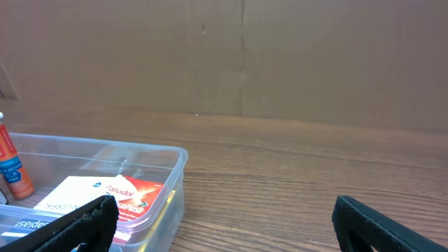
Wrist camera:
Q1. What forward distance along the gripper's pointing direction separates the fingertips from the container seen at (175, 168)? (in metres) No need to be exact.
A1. 0.14 metres

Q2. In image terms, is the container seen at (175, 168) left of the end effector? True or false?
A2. True

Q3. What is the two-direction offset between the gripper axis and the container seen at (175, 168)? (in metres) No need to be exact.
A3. Left: 0.05 metres; down: 0.08 metres

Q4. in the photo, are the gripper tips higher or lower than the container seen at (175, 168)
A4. Lower

